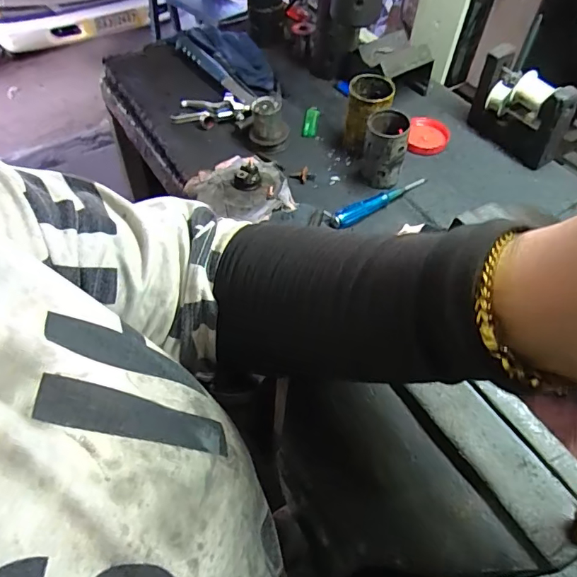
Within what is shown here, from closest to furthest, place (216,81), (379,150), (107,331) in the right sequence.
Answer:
1. (107,331)
2. (379,150)
3. (216,81)

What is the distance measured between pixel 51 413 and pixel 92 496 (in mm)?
34

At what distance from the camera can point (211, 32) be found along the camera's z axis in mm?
1084

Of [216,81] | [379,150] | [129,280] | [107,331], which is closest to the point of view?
[107,331]

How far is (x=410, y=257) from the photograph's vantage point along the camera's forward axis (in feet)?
0.563

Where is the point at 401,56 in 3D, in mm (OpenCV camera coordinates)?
(218, -446, 883)

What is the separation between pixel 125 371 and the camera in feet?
0.679

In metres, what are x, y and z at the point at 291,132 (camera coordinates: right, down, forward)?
(0.006, -0.301, 0.886)

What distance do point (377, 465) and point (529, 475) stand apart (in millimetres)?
80

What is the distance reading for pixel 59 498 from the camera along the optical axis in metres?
0.159

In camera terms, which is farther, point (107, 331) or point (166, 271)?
point (166, 271)

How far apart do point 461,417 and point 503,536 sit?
0.195ft

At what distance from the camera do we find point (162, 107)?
0.965 meters

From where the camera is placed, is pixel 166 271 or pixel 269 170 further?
pixel 269 170

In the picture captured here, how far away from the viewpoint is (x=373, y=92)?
0.800 m

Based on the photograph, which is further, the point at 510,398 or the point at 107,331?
the point at 510,398

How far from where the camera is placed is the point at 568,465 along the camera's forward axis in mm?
239

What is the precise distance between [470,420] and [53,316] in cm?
22.0

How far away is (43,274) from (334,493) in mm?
213

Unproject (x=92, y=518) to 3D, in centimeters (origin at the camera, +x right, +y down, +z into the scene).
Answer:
(-6.9, 8.1, 16.2)

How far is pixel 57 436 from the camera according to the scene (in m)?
0.171

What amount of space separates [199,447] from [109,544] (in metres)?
0.051

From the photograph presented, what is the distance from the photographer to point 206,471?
0.201 metres
